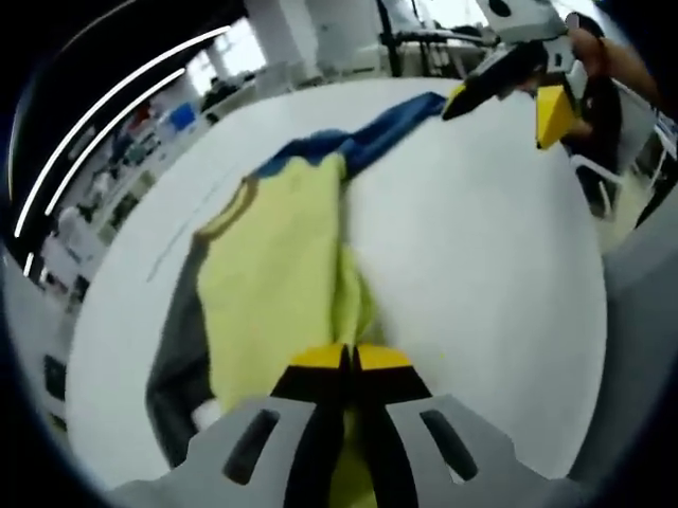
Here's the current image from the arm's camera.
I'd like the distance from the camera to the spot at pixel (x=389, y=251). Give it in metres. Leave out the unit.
0.183
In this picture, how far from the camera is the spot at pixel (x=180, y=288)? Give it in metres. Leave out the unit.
0.222
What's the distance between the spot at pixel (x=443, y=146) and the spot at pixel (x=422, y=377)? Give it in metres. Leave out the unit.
0.262
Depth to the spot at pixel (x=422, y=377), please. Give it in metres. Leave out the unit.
0.121
